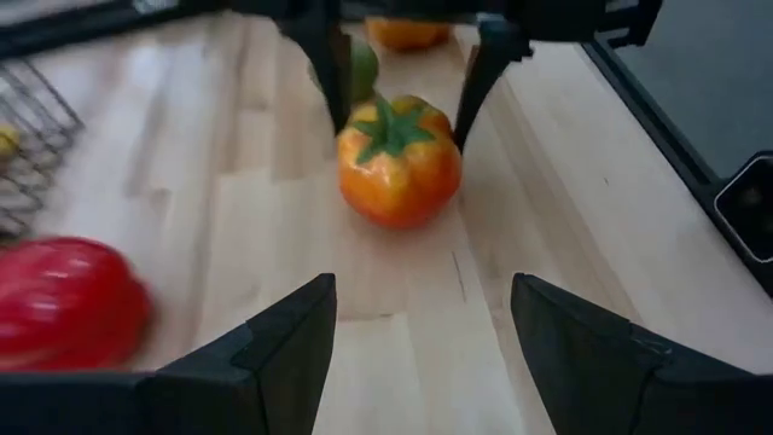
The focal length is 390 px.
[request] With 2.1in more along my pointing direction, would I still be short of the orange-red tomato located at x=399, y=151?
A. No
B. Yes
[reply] B. Yes
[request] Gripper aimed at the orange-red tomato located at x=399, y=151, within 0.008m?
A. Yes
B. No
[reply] B. No
